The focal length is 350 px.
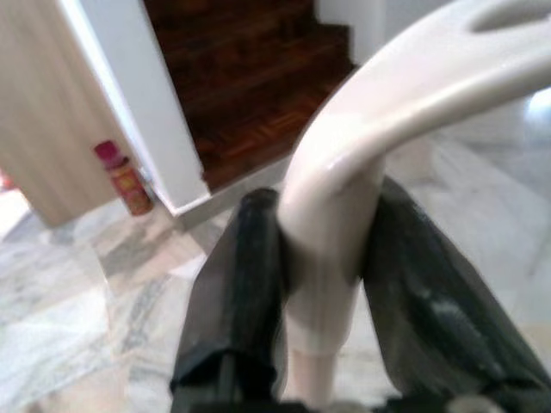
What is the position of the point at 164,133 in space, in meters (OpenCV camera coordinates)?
(-0.328, -0.203, 1.035)

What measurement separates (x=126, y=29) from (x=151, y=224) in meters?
0.69

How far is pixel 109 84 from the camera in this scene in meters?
0.98

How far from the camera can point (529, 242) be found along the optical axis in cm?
93.3

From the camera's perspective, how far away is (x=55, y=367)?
3.009ft

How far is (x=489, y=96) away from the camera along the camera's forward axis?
0.07 m

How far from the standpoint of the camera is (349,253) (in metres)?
0.07

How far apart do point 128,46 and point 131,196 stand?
0.60 m

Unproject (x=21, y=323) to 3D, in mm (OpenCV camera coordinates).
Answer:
(-770, 367, 1054)

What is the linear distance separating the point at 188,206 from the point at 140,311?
37.1 centimetres

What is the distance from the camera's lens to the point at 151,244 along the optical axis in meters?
1.22

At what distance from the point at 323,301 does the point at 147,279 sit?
3.649ft

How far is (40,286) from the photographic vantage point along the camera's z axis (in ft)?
3.81

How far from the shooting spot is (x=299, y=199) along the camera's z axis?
2.71 inches

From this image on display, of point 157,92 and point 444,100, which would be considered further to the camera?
point 157,92

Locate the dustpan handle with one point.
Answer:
(344, 181)

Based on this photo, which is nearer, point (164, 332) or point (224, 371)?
point (224, 371)
